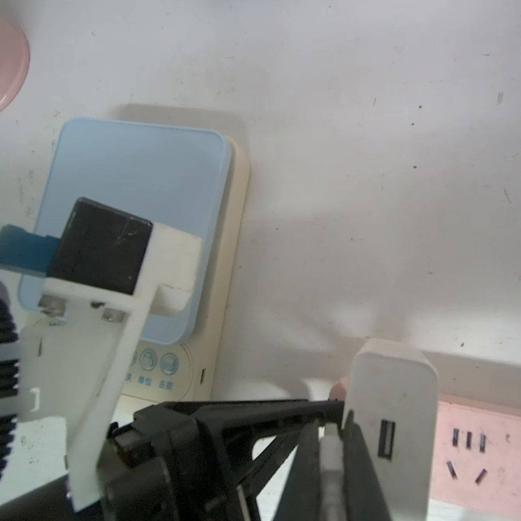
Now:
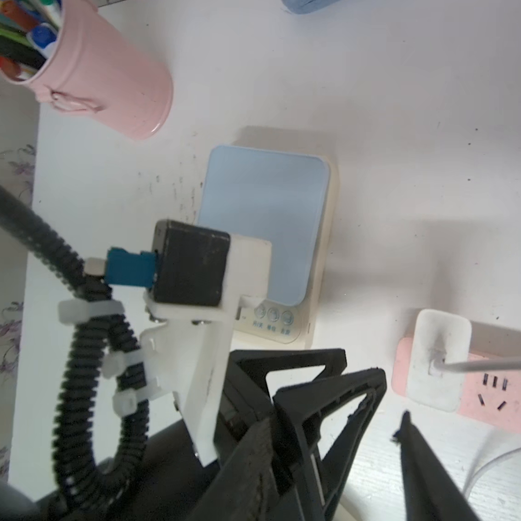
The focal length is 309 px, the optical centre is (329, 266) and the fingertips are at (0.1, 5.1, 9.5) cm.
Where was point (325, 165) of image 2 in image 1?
[225, 143]
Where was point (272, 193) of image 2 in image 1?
[149, 181]
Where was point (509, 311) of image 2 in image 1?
[476, 335]
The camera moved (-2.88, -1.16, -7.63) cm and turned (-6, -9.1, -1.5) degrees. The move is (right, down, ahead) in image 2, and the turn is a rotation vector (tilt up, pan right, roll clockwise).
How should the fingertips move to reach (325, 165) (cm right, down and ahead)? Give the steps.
Same point in image 1: (225, 143)
Lens distortion: small
Corrected for the turn = (225, 143) rotated by (6, 9.1, 1.5) degrees = (277, 107)
Parallax in y = 107 - 165 = -58 px
Pixels from centre = 107 - 266 = -159 px
Depth = (focal length * move down - pixels from centre * move ahead) / parallax = (309 * (-1.16) - (-159) * (-7.63)) / (-58) = (-358.44 - 1213.17) / (-58) = -1571.61 / (-58) = 27.1 cm
Right of the camera: about -0.4 cm
Down from the camera: about -8.3 cm
From the fingertips = (right, down, depth) - fingertips = (-0.4, -8.3, 27.1) - (0.1, 5.1, 9.5) = (-0.5, -13.4, 17.6) cm
Would closing now pinch that exact spot? no
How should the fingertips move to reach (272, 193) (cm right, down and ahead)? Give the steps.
Same point in image 1: (149, 181)
Lens distortion: small
Corrected for the turn = (149, 181) rotated by (6, 9.1, 1.5) degrees = (207, 149)
Parallax in x = 207 - 272 = -65 px
Pixels from centre = 207 - 329 = -122 px
Depth = (focal length * move right - pixels from centre * move ahead) / parallax = (309 * (-2.88) - (-122) * (-7.63)) / (-65) = (-889.92 - 930.86) / (-65) = -1820.78 / (-65) = 28.0 cm
Right of the camera: about -5.2 cm
Down from the camera: about -6.2 cm
From the fingertips = (right, down, depth) - fingertips = (-5.2, -6.2, 28.0) - (0.1, 5.1, 9.5) = (-5.3, -11.3, 18.5) cm
Would closing now pinch that exact spot? no
